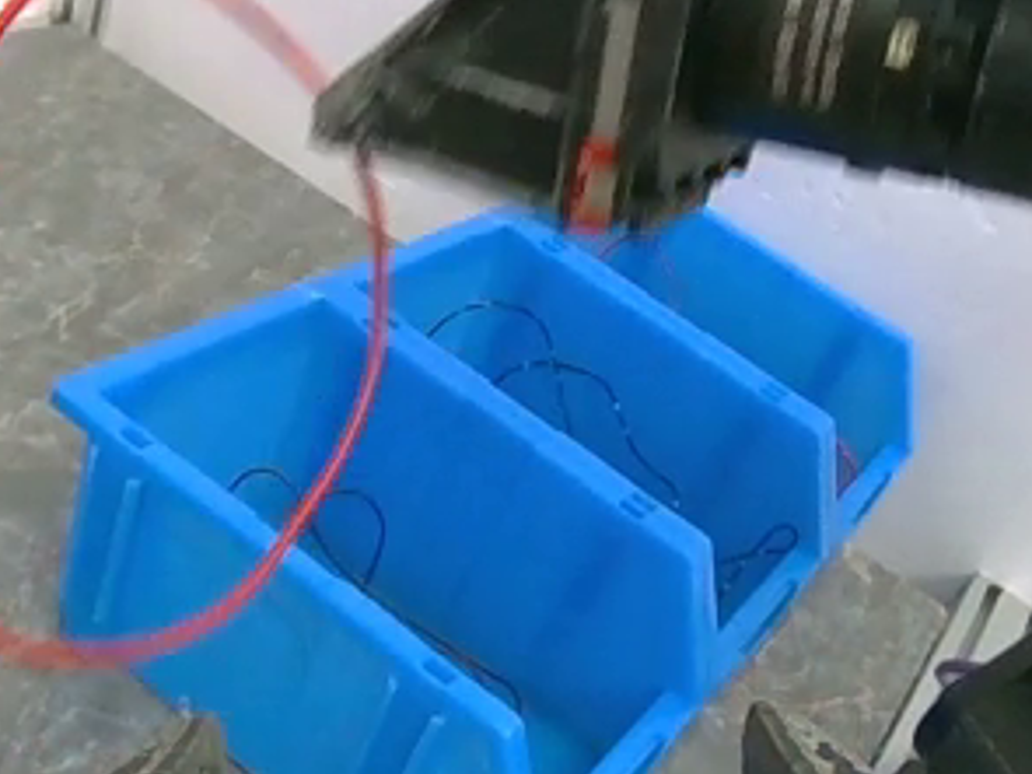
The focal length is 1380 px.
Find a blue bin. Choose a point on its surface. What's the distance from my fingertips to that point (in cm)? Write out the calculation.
Where the fingertips would meet: pixel (479, 754), depth ≈ 14.9 cm
Blue bin: pixel (739, 457), depth ≈ 68.3 cm
Forward = object depth - fingertip depth = 68.3 - 14.9 = 53.4 cm
Right of the fingertips ≈ 12.1 cm
Down from the fingertips ≈ -7.8 cm
Total distance = sqrt(forward^2 + right^2 + down^2) = sqrt(53.4^2 + 12.1^2 + (-7.8)^2) = 55.3 cm
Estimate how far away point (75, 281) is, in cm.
71.9
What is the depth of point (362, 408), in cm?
59.3
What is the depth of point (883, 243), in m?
0.780
